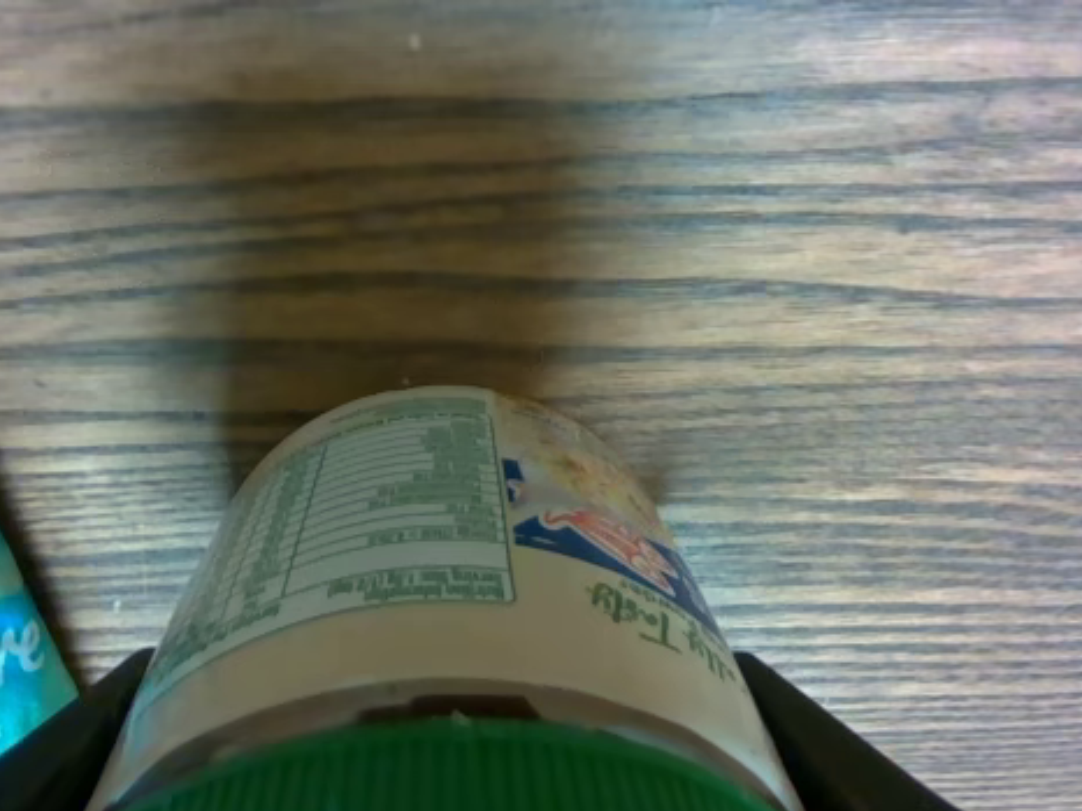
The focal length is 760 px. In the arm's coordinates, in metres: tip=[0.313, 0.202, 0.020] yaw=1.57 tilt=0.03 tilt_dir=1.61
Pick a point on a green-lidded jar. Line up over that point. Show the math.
Green-lidded jar: at (402, 558)
Going straight down, the gripper lands at: (456, 564)
Offset right in the image ≈ -0.006 m
Offset up in the image ≈ 0.028 m
Image right, in the arm's axes = (cos(yaw), sin(yaw)) = (cos(1.57), sin(1.57)) = (0.001, 1.000)
Image up, in the arm's axes = (-sin(yaw), cos(yaw)) = (-1.000, 0.001)
Move = offset right · image right + offset up · image up = -0.006 · (0.001, 1.000) + 0.028 · (-1.000, 0.001) = (-0.028, -0.006) m
Target = tip + move = (0.313, 0.202) + (-0.028, -0.006) = (0.285, 0.196) m
Length of the move = √((-0.028)² + (-0.006)²) = 0.029 m
Lined up to begin with (within 0.02 m)? 0.029 ≥ 0.02, so no
